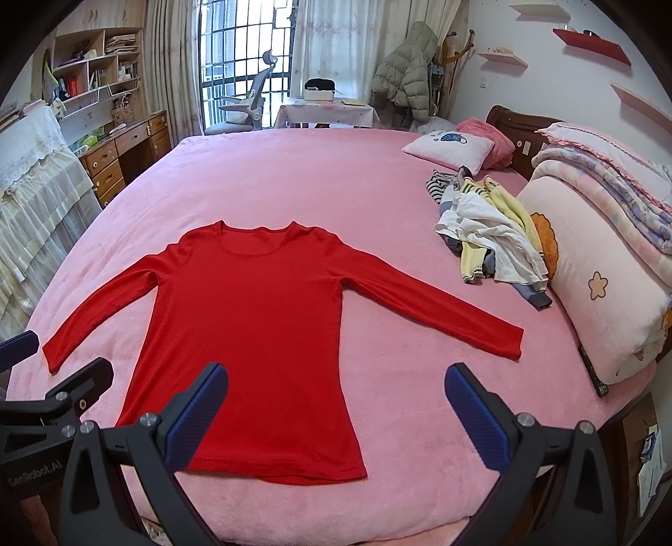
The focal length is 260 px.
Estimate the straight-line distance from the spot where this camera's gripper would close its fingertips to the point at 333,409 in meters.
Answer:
0.250

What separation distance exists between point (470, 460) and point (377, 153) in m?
1.171

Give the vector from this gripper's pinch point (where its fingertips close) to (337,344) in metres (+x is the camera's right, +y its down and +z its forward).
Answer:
(-0.001, 0.054, 0.288)

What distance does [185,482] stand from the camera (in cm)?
23.4

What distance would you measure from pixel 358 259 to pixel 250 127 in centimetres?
179.1

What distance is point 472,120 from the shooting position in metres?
1.111

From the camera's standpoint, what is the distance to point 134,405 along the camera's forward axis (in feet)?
0.933

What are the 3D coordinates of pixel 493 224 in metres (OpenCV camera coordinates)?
(0.419, -0.172, 0.587)

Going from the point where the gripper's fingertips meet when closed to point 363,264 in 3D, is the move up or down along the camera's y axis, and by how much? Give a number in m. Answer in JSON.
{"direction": "up", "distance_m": 0.090}

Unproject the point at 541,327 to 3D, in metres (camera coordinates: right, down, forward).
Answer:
(0.479, 0.089, 0.464)

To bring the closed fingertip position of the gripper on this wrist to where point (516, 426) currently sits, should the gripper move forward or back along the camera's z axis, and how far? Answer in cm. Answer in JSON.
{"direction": "back", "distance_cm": 6.6}

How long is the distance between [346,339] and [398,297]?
5.64 inches

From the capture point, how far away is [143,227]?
1.943ft

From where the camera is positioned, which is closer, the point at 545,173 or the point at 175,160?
the point at 545,173

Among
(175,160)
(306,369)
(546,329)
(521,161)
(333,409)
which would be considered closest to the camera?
(333,409)

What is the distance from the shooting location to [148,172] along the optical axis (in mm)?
858

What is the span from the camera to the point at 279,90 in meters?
1.881

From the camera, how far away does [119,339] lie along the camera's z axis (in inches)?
14.27

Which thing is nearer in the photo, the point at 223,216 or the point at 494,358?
the point at 494,358

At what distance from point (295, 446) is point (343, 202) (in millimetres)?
636

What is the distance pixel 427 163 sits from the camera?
1.041 metres

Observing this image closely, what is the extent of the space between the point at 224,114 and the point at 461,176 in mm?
2436

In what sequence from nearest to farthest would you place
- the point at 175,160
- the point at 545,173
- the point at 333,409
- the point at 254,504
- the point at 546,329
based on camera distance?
the point at 254,504, the point at 333,409, the point at 546,329, the point at 545,173, the point at 175,160

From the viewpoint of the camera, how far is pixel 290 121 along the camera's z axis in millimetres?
1503

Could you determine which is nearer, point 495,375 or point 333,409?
point 333,409

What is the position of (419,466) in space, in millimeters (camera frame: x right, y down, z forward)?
(113, 244, 283)

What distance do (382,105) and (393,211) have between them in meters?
1.781
